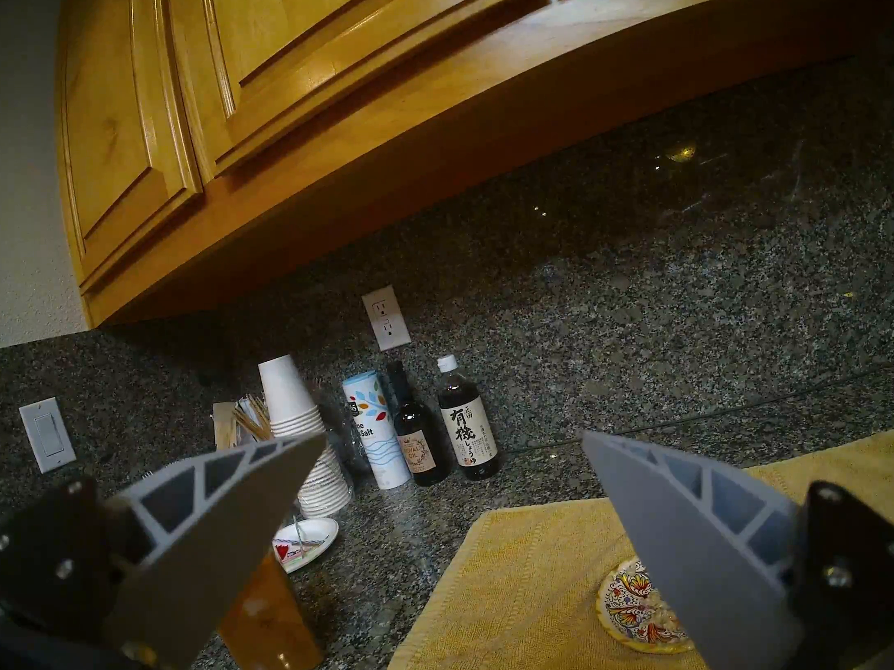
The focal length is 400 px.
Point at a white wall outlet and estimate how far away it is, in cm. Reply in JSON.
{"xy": [381, 308], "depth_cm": 73.6}
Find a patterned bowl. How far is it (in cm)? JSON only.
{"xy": [636, 618], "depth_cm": 27.2}
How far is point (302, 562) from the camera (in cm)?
51.3
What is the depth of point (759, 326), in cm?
52.8
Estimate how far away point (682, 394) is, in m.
0.582
